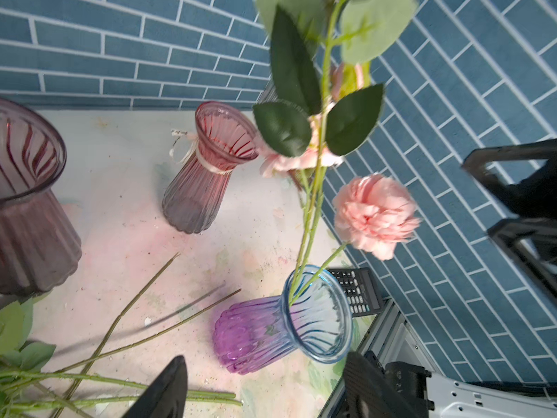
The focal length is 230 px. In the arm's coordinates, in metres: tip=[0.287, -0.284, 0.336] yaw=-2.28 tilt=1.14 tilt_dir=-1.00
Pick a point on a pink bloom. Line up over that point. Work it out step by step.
Pink bloom: at (375, 205)
Spot straight below the gripper: (137, 390)
Error right in the picture ≈ 0.105 m
Error up in the picture ≈ 0.114 m
Picture right, in the arm's axes = (cos(yaw), sin(yaw)) = (cos(-2.28), sin(-2.28)) = (-0.651, -0.759)
Picture up, in the arm's axes = (-sin(yaw), cos(yaw)) = (0.759, -0.651)
Move = error right * picture right + error up * picture up = 0.105 * (-0.651, -0.759) + 0.114 * (0.759, -0.651) = (0.018, -0.154) m
Target = tip + move = (0.287, -0.284) + (0.018, -0.154) = (0.305, -0.438) m
Distance to move = sqrt(0.018^2 + (-0.154)^2) = 0.155 m
Lined up before the move (within 0.02 m)? 0.155 >= 0.02, so no
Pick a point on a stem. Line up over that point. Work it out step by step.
Stem: at (99, 349)
Spot straight below the gripper: (137, 390)
Error right in the picture ≈ -0.060 m
Error up in the picture ≈ 0.044 m
Picture right, in the arm's axes = (cos(yaw), sin(yaw)) = (cos(-2.28), sin(-2.28)) = (-0.651, -0.759)
Picture up, in the arm's axes = (-sin(yaw), cos(yaw)) = (0.759, -0.651)
Move = error right * picture right + error up * picture up = -0.060 * (-0.651, -0.759) + 0.044 * (0.759, -0.651) = (0.072, 0.017) m
Target = tip + move = (0.287, -0.284) + (0.072, 0.017) = (0.359, -0.267) m
Distance to move = sqrt(0.072^2 + 0.017^2) = 0.074 m
Lined up before the move (within 0.02 m)? 0.074 >= 0.02, so no
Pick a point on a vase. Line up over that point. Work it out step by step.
Vase: at (261, 328)
Spot straight below the gripper: (137, 390)
Error right in the picture ≈ 0.119 m
Error up in the picture ≈ 0.063 m
Picture right, in the arm's axes = (cos(yaw), sin(yaw)) = (cos(-2.28), sin(-2.28)) = (-0.651, -0.759)
Picture up, in the arm's axes = (-sin(yaw), cos(yaw)) = (0.759, -0.651)
Move = error right * picture right + error up * picture up = 0.119 * (-0.651, -0.759) + 0.063 * (0.759, -0.651) = (-0.030, -0.131) m
Target = tip + move = (0.287, -0.284) + (-0.030, -0.131) = (0.257, -0.415) m
Distance to move = sqrt((-0.030)^2 + (-0.131)^2) = 0.134 m
Lined up before the move (within 0.02 m)? 0.134 >= 0.02, so no
